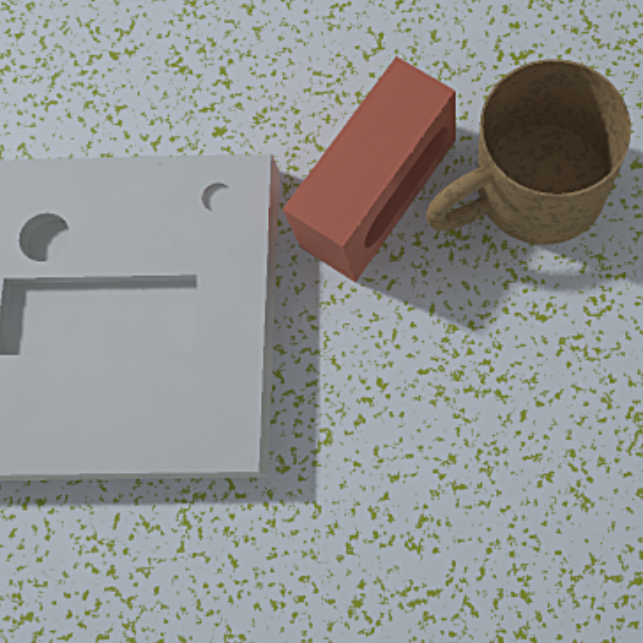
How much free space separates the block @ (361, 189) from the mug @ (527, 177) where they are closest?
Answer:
About 1.9 centimeters.
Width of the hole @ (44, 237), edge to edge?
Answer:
About 2.8 centimeters.
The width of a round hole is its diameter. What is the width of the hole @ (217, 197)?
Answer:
About 1.7 centimeters.
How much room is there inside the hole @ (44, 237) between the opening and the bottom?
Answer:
About 1.2 centimeters.
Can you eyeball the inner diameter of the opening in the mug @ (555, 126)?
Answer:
About 7.2 centimeters.
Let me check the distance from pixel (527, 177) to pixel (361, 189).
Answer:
About 11.0 centimeters.
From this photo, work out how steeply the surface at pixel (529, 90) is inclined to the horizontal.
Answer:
About 90 deg.
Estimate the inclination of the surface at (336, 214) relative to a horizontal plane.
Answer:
About 0 deg.
